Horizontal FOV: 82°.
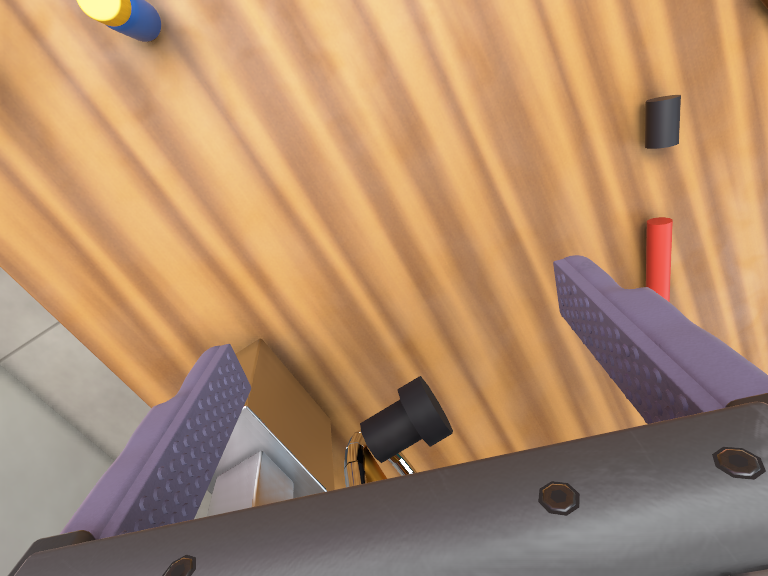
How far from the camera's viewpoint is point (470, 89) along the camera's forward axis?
1.015ft

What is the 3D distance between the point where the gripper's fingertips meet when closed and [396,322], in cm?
21.5

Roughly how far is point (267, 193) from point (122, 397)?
4.044 ft

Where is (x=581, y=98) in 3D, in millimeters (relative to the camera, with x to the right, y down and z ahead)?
(143, -138, 323)

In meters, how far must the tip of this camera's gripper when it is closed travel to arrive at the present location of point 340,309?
0.21

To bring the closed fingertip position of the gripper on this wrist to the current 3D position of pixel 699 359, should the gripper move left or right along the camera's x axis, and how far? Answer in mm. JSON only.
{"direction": "right", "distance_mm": 57}

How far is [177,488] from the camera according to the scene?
109 mm

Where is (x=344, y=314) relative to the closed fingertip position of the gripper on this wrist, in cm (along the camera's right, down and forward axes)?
(-3.5, 0.8, 20.5)

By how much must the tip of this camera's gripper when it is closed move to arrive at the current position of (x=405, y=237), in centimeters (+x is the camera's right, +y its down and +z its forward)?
(1.4, -5.2, 18.9)

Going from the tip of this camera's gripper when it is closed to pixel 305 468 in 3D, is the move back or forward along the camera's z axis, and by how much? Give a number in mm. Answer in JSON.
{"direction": "forward", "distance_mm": 143}

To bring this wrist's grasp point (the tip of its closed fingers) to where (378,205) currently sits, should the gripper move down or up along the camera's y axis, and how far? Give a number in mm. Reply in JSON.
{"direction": "up", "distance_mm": 75}

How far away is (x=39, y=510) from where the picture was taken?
1071 millimetres

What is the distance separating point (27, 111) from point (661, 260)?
1.518 feet

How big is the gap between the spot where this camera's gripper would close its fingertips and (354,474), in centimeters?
5.6

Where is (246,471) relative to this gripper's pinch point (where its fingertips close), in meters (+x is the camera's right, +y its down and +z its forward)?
(-0.087, 0.098, 0.119)

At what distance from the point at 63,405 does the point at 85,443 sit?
12.9cm

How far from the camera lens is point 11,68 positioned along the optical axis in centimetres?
26.6

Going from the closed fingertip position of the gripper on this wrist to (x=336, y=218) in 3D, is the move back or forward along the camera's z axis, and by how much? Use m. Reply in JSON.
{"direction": "forward", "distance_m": 0.176}

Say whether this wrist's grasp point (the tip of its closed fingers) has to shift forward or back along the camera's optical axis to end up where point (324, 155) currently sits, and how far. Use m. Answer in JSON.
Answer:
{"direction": "forward", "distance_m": 0.158}

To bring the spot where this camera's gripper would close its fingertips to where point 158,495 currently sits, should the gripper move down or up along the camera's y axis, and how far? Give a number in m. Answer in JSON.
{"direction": "down", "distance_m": 0.033}
